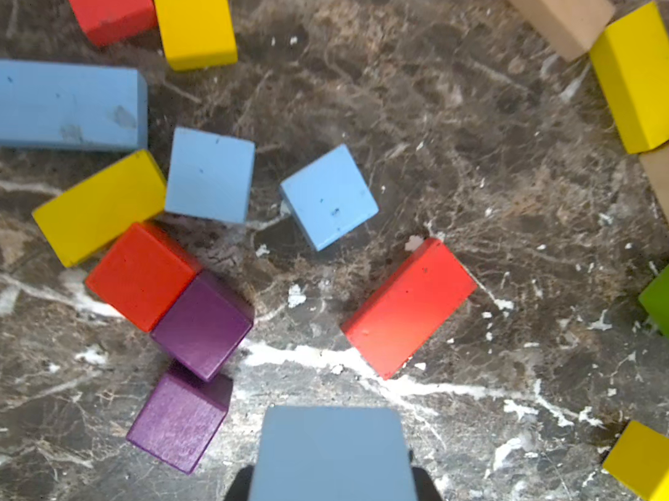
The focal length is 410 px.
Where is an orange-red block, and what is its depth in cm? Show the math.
Location: (430, 286)
Edge pixels: (362, 355), (456, 259)
Span in the image = sqrt((456 - 362)**2 + (355 - 259)**2) = 134 px
Actual span ~ 5.9 cm
Depth = focal length * actual span / span in the image = 410 * 5.9 / 134 = 18.1 cm
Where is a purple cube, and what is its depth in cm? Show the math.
Location: (184, 413)
Edge pixels: (151, 394), (216, 431)
Span in the image = sqrt((216 - 151)**2 + (431 - 394)**2) = 75 px
Actual span ~ 2.9 cm
Depth = focal length * actual span / span in the image = 410 * 2.9 / 75 = 15.9 cm
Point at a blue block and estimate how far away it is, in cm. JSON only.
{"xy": [40, 105], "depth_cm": 16.0}
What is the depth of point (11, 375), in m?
0.179
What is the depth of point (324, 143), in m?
0.193
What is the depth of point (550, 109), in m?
0.209
